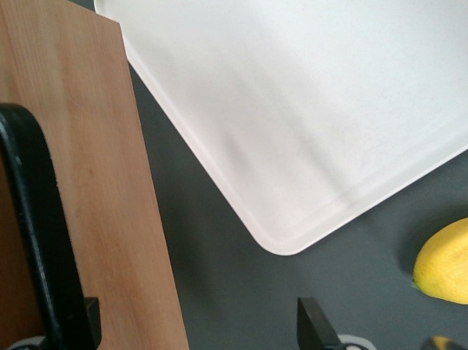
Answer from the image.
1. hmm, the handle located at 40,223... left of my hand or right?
Left
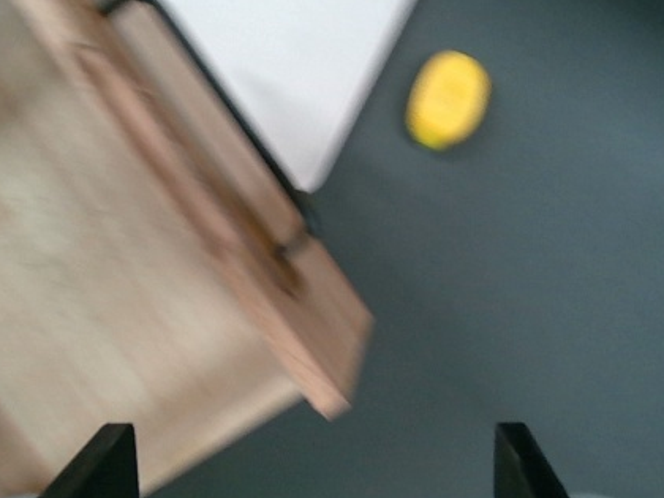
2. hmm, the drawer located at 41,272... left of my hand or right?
Left
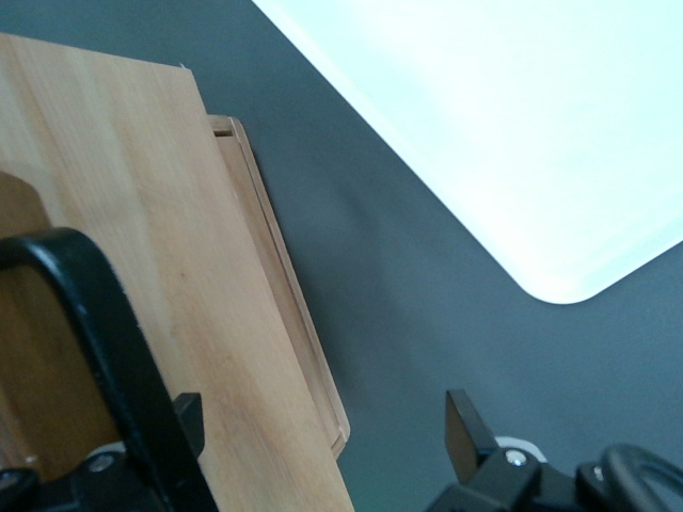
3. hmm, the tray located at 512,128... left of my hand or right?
Right
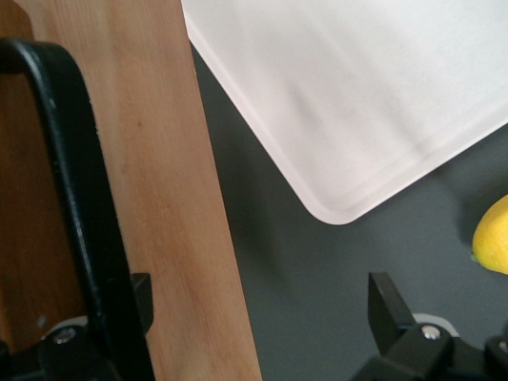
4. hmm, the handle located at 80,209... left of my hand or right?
Left
